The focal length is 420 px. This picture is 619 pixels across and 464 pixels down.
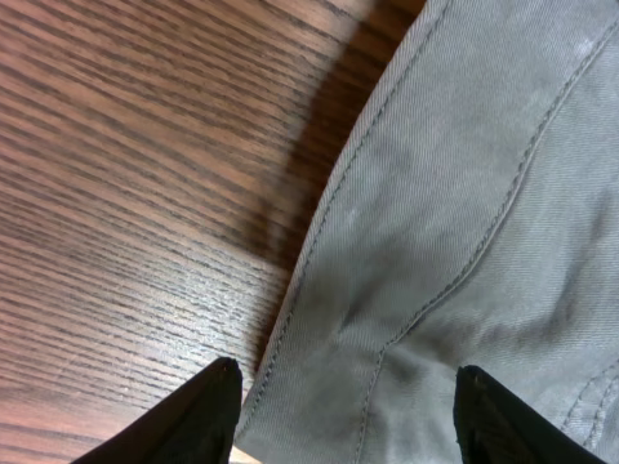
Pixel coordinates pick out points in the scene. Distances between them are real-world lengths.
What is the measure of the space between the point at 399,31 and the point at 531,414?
0.09m

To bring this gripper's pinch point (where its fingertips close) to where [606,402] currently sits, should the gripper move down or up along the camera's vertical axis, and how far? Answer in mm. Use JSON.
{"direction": "down", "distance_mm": 28}

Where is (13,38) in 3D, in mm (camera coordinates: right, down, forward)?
(-68, -45, 103)

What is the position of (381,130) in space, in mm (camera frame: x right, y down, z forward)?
(19, -26, 107)

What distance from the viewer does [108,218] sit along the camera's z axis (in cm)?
11.8

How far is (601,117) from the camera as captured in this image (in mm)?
107

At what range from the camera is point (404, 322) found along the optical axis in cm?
12.3

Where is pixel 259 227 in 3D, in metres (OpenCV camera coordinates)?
(-0.014, -0.001, 0.121)

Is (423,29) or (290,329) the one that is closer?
(423,29)

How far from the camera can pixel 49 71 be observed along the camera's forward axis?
0.10 meters

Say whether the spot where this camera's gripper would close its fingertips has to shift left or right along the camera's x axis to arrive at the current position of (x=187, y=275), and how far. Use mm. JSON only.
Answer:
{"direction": "left", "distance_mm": 43}

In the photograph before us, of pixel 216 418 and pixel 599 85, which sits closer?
pixel 216 418

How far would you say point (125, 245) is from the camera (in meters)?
0.12

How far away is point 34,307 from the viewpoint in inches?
4.99

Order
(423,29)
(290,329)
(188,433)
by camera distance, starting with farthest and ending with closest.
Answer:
(290,329), (423,29), (188,433)

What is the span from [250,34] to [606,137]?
3.93 inches

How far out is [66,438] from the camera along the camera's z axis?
0.471ft

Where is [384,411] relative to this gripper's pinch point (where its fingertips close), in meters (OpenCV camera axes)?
(0.016, 0.025, 0.039)

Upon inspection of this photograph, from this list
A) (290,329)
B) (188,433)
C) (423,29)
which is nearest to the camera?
(188,433)

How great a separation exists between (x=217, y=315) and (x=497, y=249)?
85 millimetres

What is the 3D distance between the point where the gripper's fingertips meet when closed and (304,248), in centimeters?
3.9

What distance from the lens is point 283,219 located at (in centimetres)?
12.0

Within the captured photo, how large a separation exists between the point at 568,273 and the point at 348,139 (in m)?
0.08

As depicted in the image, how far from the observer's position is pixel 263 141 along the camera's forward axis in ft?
0.37

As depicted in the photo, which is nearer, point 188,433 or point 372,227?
point 188,433

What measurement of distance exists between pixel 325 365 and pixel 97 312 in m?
0.07
